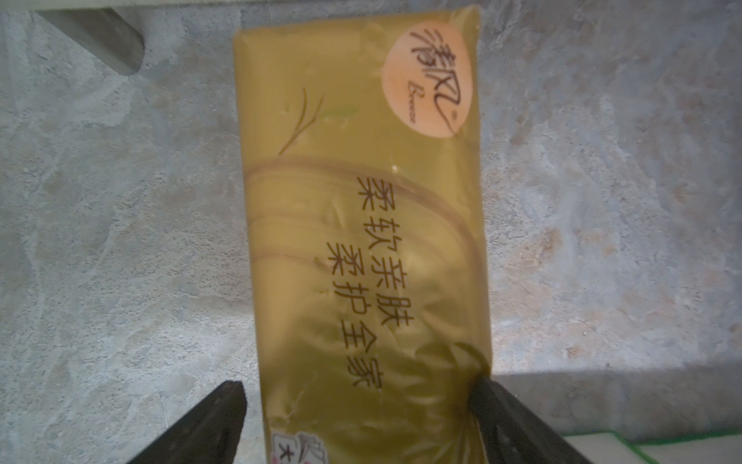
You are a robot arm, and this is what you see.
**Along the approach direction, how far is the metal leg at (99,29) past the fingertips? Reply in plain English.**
In the gripper's forward direction, the gap from the tips to the metal leg at (99,29) measures 9 cm.

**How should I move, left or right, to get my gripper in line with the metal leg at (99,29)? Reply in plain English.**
The metal leg at (99,29) is positioned to the gripper's left.

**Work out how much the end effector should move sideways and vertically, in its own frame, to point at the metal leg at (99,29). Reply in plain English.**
To center the metal leg at (99,29) on the tool axis, the gripper moves 13 cm to the left and 12 cm up.

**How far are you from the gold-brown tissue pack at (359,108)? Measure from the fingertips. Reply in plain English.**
The gap from the gripper tips to the gold-brown tissue pack at (359,108) is around 9 cm.

